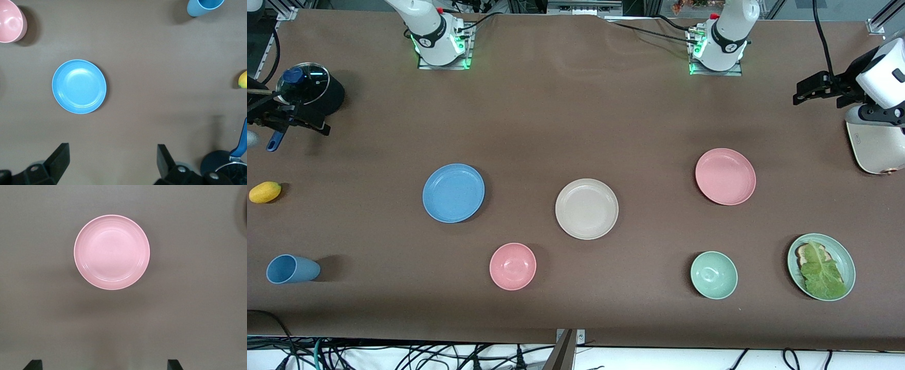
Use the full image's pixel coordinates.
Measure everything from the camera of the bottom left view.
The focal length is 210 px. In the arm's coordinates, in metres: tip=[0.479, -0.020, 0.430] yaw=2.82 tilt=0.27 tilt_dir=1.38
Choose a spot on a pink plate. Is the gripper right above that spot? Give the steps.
Pink plate: pixel (112, 251)
Spot straight below the gripper: (109, 252)
Offset right in the image ≈ 0.010 m
Offset up in the image ≈ 0.001 m
Image right, in the arm's axes = (cos(yaw), sin(yaw)) = (cos(2.82), sin(2.82)) = (-0.949, 0.316)
Image up, in the arm's axes = (-sin(yaw), cos(yaw)) = (-0.316, -0.949)
Move = offset right × image right + offset up × image up = 0.010 × (-0.949, 0.316) + 0.001 × (-0.316, -0.949) = (-0.010, 0.002) m
Target = tip + move = (0.479, -0.020) + (-0.010, 0.002) = (0.469, -0.018) m
Length of the move = √((-0.010)² + 0.002²) = 0.010 m
Lined up (within 0.02 m)? 0.010 < 0.02, so yes
